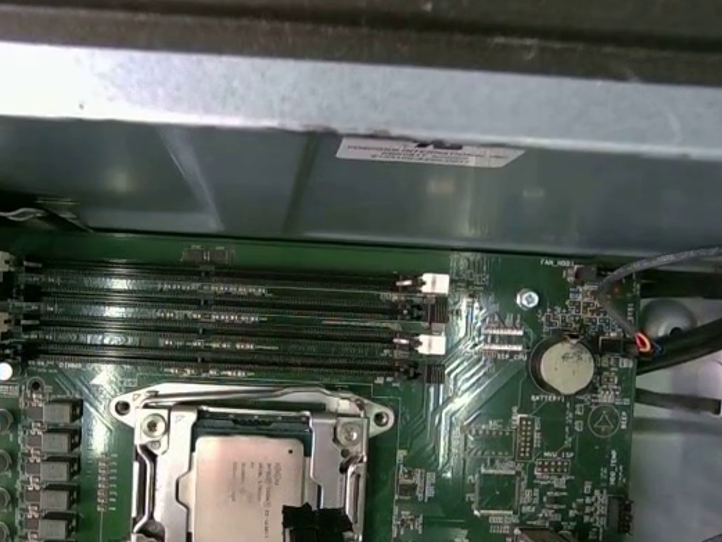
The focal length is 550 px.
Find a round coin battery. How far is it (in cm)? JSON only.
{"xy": [564, 363], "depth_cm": 19.8}
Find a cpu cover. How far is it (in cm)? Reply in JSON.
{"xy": [251, 424], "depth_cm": 19.7}
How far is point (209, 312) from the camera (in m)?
0.197
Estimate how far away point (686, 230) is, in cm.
14.9
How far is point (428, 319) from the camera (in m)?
0.187
